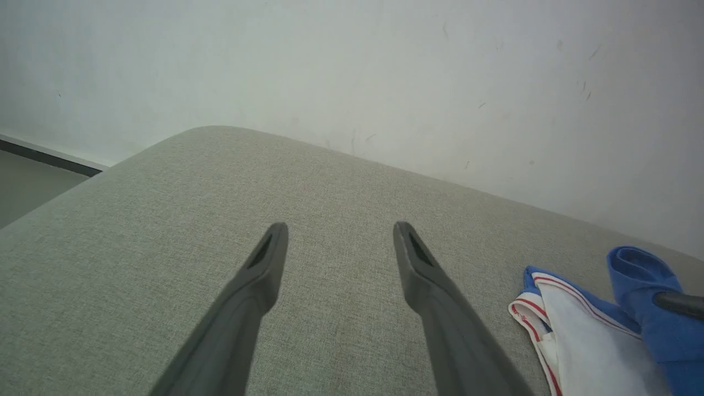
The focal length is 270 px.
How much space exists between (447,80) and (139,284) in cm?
57.5

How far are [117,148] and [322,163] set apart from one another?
30.28 inches

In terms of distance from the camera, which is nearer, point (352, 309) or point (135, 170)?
point (352, 309)

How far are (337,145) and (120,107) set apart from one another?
0.618 meters

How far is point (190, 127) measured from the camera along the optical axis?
709mm

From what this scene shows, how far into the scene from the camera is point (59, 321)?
184mm

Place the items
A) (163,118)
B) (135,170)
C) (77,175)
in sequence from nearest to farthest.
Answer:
(135,170), (163,118), (77,175)

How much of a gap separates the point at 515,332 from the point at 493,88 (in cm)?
46.8

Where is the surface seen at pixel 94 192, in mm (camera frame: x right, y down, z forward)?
(-294, -20, 297)

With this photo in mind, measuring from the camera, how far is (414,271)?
8.2 centimetres

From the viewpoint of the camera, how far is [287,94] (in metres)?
0.609

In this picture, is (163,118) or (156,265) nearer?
(156,265)

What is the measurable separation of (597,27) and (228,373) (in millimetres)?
681

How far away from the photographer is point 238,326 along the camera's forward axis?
0.063m

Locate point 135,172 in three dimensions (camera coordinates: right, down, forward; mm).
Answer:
(-281, -48, 342)

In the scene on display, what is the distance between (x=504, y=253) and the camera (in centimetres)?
31.8

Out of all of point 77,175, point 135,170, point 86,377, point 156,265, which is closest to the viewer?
point 86,377

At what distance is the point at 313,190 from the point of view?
0.353 metres

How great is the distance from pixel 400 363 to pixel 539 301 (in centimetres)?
14.7

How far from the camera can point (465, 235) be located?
13.08 inches

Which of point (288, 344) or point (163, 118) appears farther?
point (163, 118)

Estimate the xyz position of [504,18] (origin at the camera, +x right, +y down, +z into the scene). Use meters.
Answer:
(0.267, -0.334, 0.455)

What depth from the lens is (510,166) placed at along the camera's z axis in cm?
59.6
